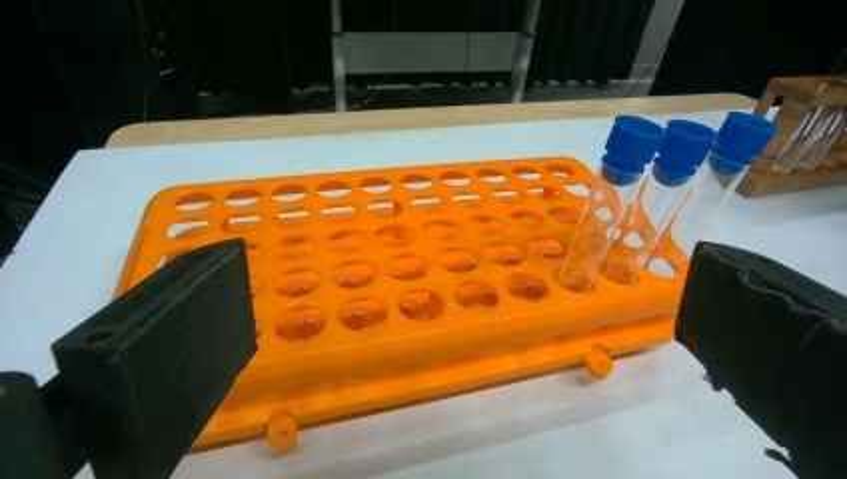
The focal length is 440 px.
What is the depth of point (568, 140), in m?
0.41
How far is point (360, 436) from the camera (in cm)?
17.4
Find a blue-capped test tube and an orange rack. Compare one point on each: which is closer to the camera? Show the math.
Blue-capped test tube: at (636, 134), depth ≈ 13.7 cm
Orange rack: at (416, 310), depth ≈ 17.5 cm
Depths: 13.7 < 17.5
Closer to the camera: blue-capped test tube
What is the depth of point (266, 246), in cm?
19.0
